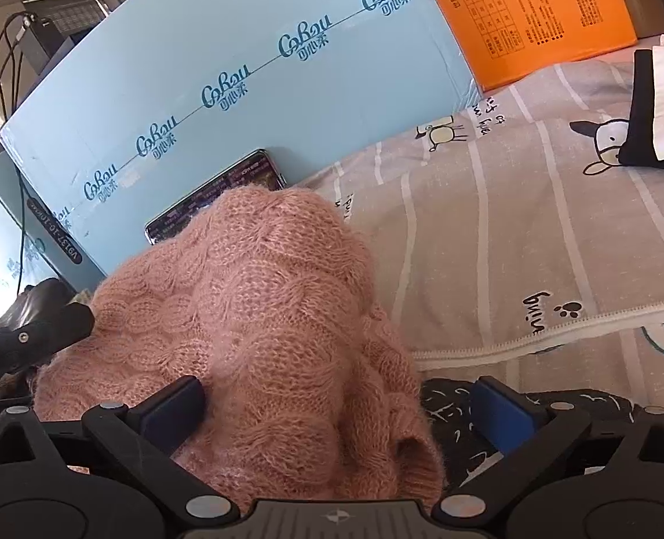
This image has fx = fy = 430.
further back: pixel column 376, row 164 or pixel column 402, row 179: Pixel column 376, row 164.
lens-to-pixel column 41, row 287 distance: 46.9 centimeters.
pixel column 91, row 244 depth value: 46.2 centimeters.
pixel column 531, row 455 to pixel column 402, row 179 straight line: 23.2 centimeters.
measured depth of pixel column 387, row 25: 35.3 centimeters.
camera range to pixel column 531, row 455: 6.7 centimeters.
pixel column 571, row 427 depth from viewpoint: 7.5 centimeters.
